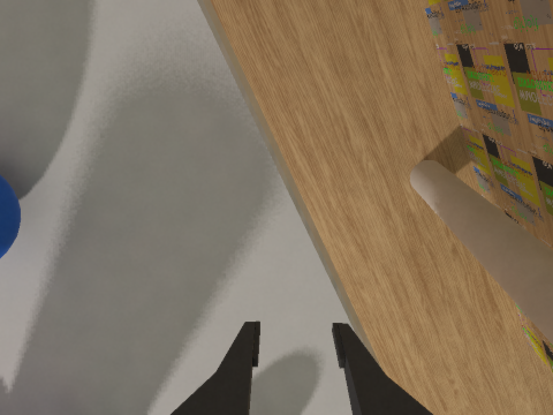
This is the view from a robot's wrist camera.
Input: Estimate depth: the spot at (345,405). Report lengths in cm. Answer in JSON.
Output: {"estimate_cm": 26.0}
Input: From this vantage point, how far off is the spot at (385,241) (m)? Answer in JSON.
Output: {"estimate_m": 1.159}
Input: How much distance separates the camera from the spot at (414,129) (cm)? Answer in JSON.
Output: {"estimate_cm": 104.6}
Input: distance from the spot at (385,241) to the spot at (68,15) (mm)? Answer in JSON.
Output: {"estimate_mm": 1068}
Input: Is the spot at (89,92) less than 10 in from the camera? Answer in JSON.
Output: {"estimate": true}
